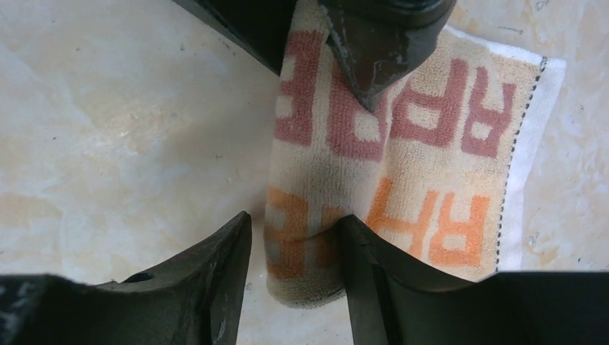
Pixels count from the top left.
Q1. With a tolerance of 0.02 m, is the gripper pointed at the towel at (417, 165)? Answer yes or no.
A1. no

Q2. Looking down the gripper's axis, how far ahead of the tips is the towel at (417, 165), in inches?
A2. 0.8

